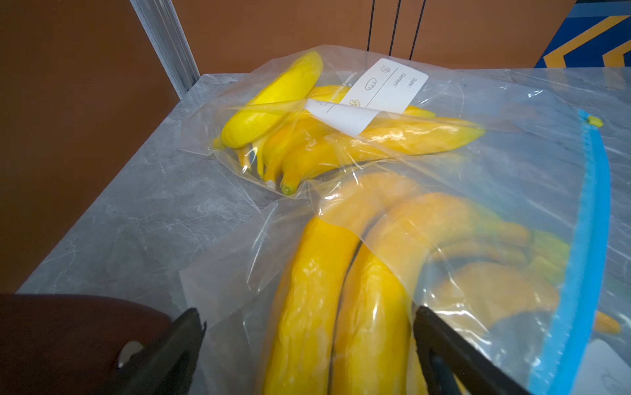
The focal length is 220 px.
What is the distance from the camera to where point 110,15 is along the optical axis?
29.0 cm

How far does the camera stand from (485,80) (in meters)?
0.338

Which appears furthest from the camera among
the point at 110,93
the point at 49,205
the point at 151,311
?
the point at 110,93

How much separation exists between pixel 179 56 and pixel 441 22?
0.436 m

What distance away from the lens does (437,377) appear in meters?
0.082

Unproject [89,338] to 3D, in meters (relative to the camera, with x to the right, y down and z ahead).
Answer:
(-0.102, 0.063, 0.102)

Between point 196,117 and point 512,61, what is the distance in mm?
514

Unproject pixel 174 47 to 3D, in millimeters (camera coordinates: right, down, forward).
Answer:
(-232, -235, 381)

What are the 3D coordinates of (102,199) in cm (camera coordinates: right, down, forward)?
(-22.1, 0.7, 23.6)

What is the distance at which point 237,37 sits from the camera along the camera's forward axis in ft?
1.243

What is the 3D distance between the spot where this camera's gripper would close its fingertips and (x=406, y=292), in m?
0.046

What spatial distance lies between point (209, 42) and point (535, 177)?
492 millimetres

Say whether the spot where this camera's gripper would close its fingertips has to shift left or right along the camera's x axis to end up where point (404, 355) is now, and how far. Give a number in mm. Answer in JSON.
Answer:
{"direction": "right", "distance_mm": 39}

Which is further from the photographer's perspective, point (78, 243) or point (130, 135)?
point (130, 135)

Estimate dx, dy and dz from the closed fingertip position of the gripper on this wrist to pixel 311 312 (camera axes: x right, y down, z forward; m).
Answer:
(0.001, -0.001, 0.002)

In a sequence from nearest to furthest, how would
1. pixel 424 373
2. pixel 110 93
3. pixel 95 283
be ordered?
pixel 424 373
pixel 95 283
pixel 110 93

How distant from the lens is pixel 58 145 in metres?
0.236

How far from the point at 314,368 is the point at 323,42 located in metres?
0.415

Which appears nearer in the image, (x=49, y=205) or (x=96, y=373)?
(x=96, y=373)

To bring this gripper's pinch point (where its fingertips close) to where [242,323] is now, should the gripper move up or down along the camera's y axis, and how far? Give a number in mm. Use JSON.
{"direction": "down", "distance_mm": 35}

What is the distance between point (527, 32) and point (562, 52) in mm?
70

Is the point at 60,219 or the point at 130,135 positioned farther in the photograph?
the point at 130,135

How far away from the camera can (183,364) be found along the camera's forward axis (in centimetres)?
8.2

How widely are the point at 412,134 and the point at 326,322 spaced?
163 millimetres

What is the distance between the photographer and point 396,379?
8.5 centimetres

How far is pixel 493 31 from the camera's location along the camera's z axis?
34.0 centimetres

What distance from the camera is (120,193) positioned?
241 mm
